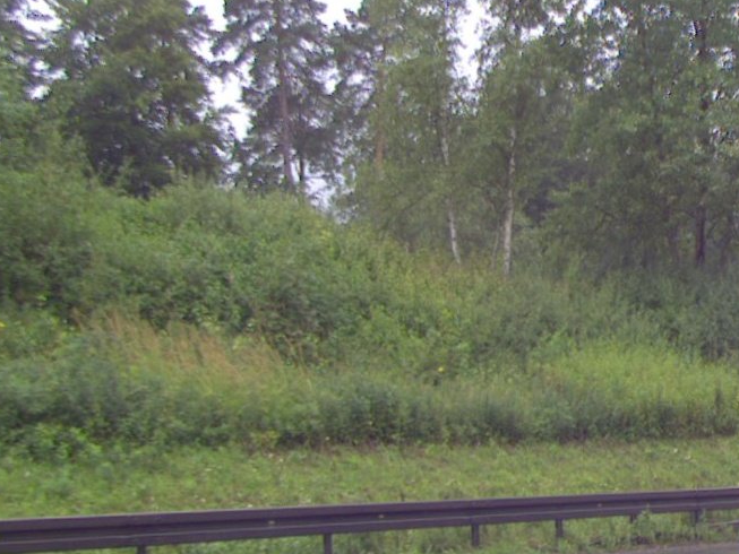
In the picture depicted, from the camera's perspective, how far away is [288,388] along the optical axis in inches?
625

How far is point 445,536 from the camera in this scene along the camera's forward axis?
1299 cm

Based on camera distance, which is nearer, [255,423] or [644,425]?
[255,423]

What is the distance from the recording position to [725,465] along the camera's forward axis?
18106mm

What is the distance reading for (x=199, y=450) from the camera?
14294 mm

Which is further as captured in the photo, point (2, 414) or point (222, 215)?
point (222, 215)

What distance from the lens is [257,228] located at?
21477 mm

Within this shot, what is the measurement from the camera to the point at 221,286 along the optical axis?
18.6 meters

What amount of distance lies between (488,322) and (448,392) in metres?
3.31

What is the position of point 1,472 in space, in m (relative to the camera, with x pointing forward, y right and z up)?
(12.57, -3.84, -2.02)

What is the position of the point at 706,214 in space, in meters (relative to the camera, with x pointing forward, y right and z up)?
(28.29, 8.64, 1.62)

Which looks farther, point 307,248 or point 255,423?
point 307,248

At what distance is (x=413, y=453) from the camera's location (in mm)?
15609

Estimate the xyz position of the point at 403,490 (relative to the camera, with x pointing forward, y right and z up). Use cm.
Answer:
(1450, 45, -265)

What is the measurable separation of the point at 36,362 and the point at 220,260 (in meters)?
4.28

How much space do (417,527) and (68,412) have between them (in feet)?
14.1

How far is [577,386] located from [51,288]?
8.36m

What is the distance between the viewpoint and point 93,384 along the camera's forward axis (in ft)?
45.6

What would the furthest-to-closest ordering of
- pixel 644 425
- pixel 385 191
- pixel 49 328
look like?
pixel 385 191
pixel 644 425
pixel 49 328

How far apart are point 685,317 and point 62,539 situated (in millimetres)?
15626

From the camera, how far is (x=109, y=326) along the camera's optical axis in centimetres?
1546

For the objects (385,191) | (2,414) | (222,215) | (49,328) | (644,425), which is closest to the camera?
(2,414)

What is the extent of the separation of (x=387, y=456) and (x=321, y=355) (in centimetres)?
317
